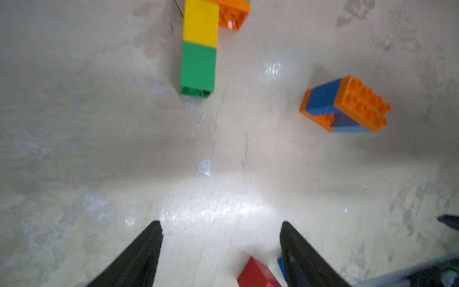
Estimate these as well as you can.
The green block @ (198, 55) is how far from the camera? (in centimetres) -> In camera coordinates, the green block @ (198, 55) has a depth of 14.8 centimetres.
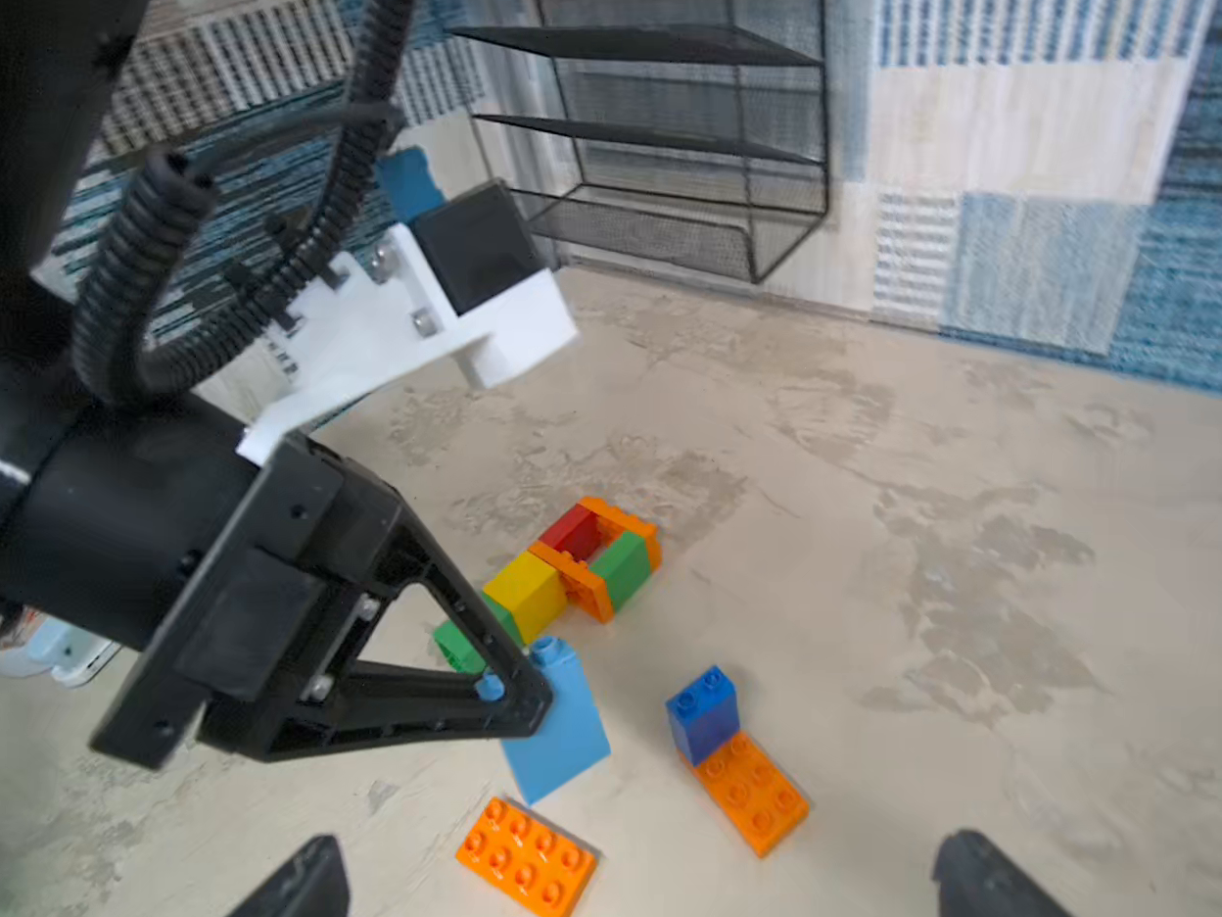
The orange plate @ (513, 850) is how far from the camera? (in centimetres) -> In camera coordinates, the orange plate @ (513, 850) has a depth of 32.4 centimetres.
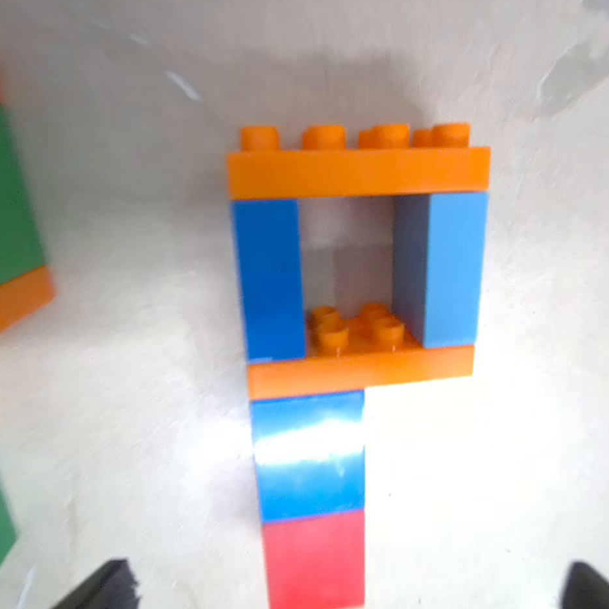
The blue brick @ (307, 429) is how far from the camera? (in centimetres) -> In camera coordinates, the blue brick @ (307, 429) has a depth of 12.0 centimetres.
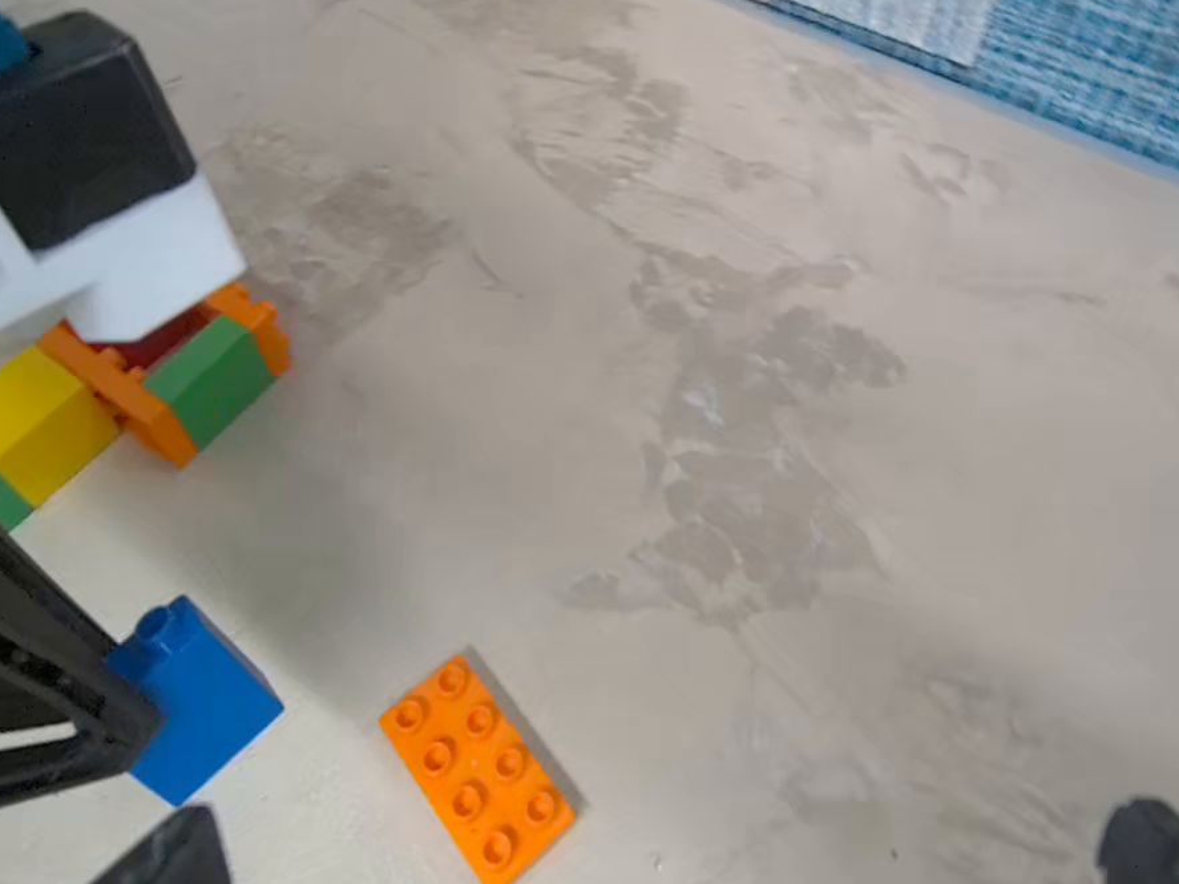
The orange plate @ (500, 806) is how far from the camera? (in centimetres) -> In camera coordinates, the orange plate @ (500, 806) has a depth of 28.2 centimetres.
